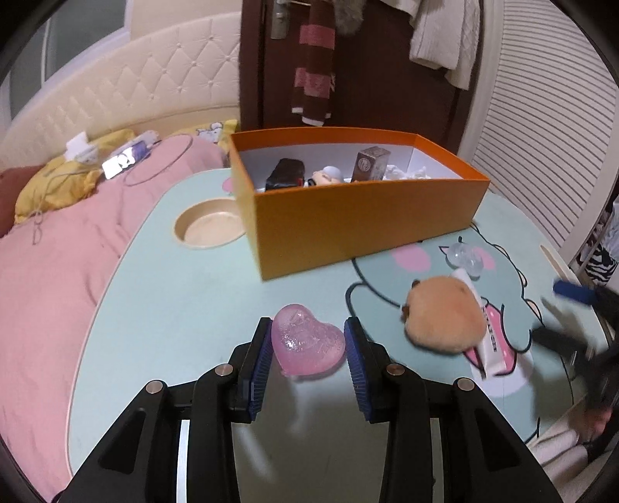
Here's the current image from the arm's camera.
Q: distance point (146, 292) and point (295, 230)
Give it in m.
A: ~0.12 m.
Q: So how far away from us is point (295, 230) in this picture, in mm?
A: ~140 mm.
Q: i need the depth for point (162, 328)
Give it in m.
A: ~0.13 m.
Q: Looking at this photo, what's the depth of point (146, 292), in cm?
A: ~14 cm.
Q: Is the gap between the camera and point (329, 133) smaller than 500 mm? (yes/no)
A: Yes.
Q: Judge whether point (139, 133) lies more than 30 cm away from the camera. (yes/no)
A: Yes.
